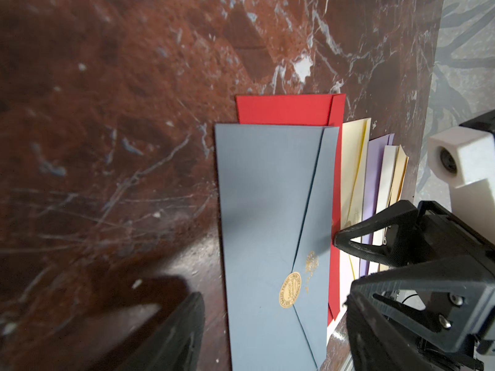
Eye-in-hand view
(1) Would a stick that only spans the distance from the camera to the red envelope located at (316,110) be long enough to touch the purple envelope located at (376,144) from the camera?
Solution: No.
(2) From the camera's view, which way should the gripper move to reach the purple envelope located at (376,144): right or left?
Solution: Right.
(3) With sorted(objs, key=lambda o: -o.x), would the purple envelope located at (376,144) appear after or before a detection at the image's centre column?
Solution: Before.
